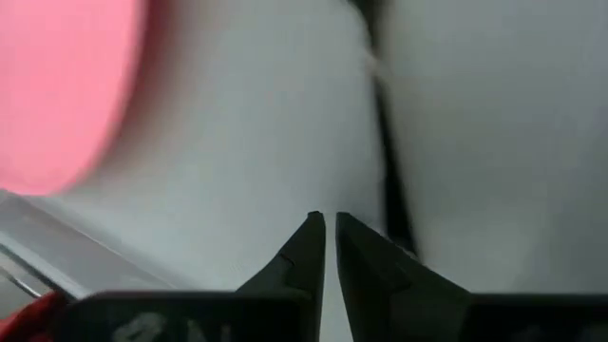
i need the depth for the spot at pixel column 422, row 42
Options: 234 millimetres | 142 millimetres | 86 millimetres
86 millimetres
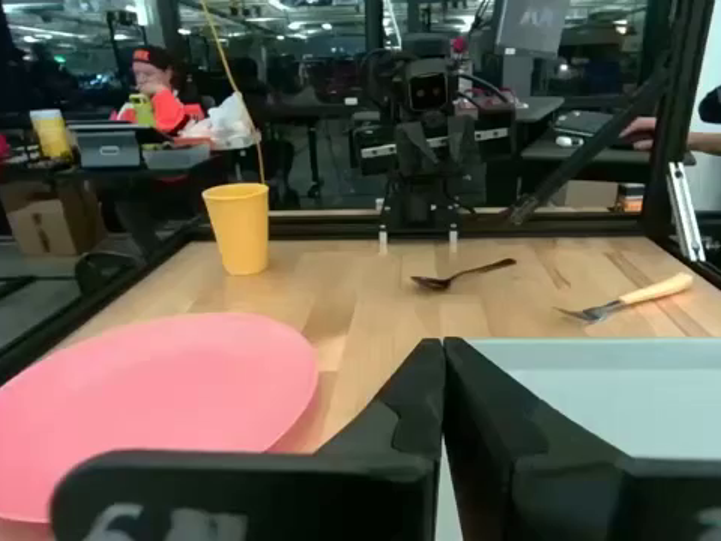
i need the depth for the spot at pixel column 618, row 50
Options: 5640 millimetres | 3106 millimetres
3106 millimetres
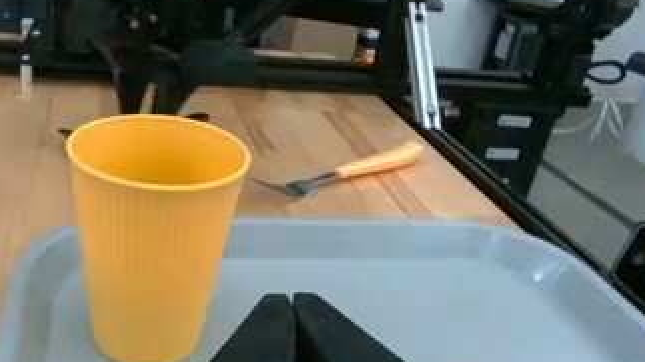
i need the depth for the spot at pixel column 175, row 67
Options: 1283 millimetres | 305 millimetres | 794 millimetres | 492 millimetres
492 millimetres
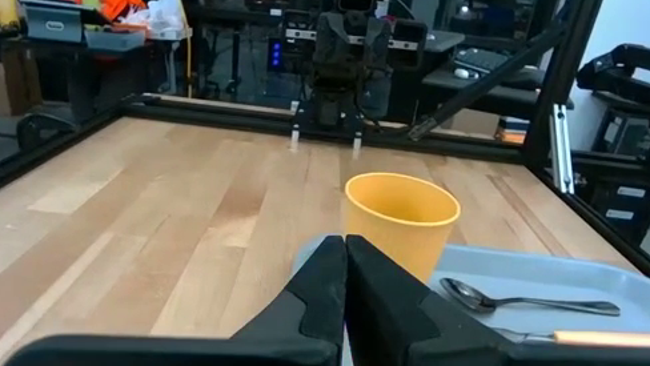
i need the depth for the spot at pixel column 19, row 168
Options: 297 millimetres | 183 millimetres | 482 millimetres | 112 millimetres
482 millimetres
